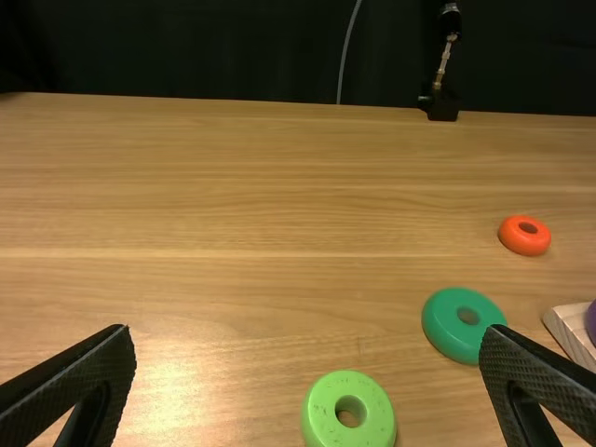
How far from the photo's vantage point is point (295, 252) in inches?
12.53

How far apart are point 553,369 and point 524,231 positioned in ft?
1.027

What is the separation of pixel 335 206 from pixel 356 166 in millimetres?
89

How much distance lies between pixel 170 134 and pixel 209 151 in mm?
70

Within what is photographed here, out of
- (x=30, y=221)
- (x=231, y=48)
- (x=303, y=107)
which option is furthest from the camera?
(x=231, y=48)

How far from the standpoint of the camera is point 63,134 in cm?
45.5

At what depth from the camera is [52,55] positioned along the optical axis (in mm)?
625

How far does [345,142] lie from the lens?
49.2 cm

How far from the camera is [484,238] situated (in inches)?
13.76

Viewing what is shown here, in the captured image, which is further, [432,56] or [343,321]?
[432,56]

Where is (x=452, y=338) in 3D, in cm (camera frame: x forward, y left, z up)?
(23.9, -10.0, -7.7)

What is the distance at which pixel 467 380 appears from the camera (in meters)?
0.235

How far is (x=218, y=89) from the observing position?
0.669m

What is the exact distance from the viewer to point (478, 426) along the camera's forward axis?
212 millimetres

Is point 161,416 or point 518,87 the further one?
point 518,87

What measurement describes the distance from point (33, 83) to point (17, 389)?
30.29 inches

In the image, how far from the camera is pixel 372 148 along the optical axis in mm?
482

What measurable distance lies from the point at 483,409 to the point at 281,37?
0.604m

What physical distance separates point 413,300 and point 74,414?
25.7 cm

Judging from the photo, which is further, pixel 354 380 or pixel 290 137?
pixel 290 137

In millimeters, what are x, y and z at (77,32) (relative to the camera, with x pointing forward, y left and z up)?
(603, 374, 318)

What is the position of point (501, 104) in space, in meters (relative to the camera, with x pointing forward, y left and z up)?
(0.717, -0.397, 0.232)

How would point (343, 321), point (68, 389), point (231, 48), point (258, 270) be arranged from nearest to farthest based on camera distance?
point (68, 389) < point (343, 321) < point (258, 270) < point (231, 48)
